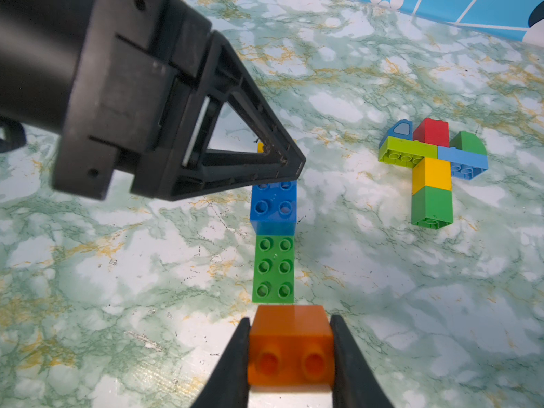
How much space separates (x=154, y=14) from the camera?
64 mm

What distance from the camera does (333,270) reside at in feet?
0.882

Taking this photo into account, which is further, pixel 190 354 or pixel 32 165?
pixel 32 165

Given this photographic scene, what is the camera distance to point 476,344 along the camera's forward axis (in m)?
0.239

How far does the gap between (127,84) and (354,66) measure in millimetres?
407

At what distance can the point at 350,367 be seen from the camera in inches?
2.65

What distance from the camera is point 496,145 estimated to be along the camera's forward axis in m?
0.322

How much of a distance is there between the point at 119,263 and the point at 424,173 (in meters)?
0.382

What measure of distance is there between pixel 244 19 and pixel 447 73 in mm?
369

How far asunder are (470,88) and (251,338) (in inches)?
19.31

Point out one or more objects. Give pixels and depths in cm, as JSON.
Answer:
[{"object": "handle strip", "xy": [273, 268], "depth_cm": 17.6}, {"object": "orange brick", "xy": [290, 340], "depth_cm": 8.3}]

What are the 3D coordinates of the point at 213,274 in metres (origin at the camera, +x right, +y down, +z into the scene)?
(-0.067, 0.076, 0.270)

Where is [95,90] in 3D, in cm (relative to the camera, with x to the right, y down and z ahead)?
(-4.8, -2.9, 6.5)

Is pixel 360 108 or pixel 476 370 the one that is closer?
pixel 476 370

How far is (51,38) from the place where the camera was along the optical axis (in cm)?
7.2

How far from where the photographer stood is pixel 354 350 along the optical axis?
73 millimetres

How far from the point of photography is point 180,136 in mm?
93

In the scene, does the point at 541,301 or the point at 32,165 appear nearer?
the point at 541,301
